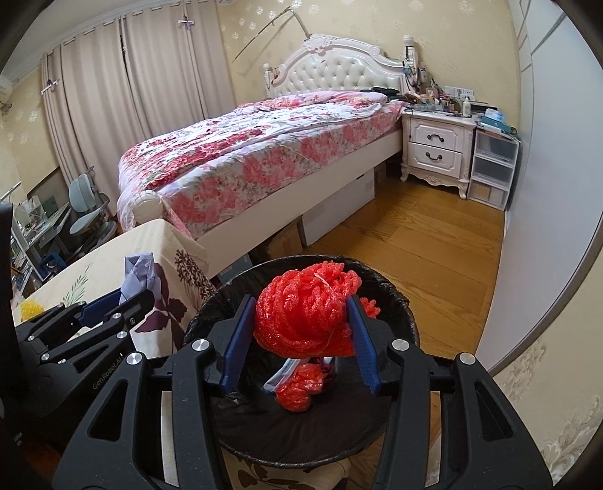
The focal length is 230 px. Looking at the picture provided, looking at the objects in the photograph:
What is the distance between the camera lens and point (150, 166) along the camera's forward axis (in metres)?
0.74

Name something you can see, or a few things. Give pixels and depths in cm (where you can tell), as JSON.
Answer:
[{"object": "red foam net ball", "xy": [307, 313]}, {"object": "black-lined trash bin", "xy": [400, 302], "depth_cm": 24.3}]

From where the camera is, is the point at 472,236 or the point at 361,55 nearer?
the point at 472,236

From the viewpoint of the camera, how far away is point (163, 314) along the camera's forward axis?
8.72 inches

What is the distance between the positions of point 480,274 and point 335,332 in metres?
1.13

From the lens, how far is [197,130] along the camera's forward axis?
5.043 feet

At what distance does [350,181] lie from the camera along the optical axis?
1221 mm

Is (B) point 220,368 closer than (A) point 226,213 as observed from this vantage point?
Yes

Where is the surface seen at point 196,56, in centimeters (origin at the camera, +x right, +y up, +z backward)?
(-138.3, 242.9, -205.3)

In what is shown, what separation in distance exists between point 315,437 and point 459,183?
1.69 metres

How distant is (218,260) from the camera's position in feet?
2.64

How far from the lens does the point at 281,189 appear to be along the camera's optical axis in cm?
89.4

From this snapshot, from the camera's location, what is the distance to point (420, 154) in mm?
1411

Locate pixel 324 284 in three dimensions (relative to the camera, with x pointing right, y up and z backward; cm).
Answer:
(1.1, -2.1, -12.1)

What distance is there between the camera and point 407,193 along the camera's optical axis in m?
1.51

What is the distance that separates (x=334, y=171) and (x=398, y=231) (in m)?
0.49

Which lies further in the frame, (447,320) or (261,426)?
(447,320)

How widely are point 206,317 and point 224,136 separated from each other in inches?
32.15
